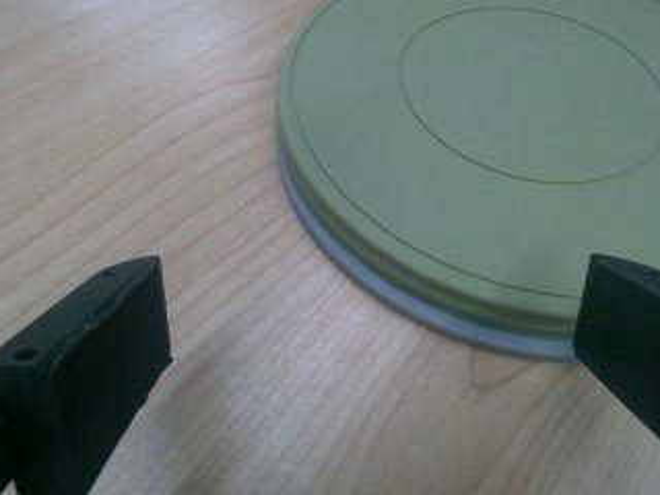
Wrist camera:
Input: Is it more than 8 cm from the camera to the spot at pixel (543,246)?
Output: Yes
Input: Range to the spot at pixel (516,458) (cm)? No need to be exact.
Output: 10 cm
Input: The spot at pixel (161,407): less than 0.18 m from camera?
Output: Yes
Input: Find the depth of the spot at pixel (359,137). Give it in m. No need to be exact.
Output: 0.13 m
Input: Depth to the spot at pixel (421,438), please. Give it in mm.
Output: 104 mm
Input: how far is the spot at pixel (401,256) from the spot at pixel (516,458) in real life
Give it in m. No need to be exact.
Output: 0.05 m
